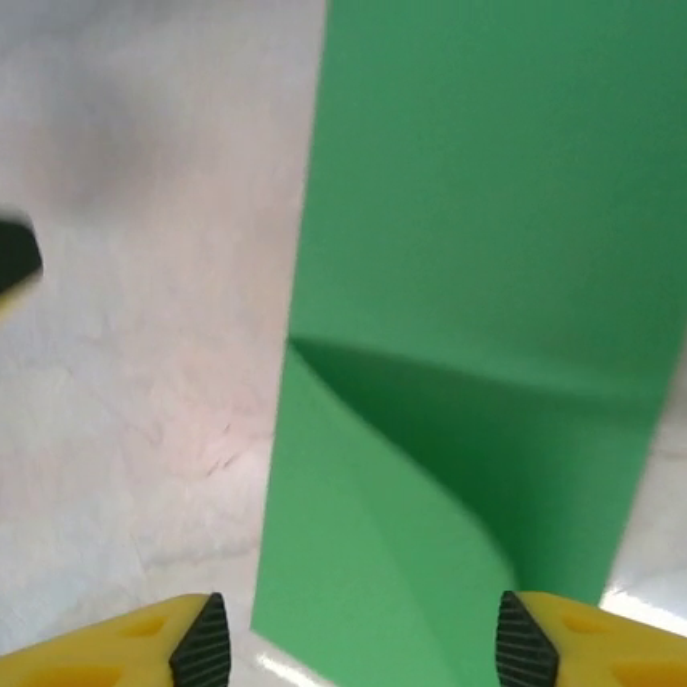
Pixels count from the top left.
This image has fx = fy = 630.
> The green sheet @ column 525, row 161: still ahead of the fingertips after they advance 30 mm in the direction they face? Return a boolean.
true
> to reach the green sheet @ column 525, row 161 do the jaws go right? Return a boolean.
true
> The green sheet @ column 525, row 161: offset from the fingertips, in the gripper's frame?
right 35 mm, up 57 mm and forward 71 mm
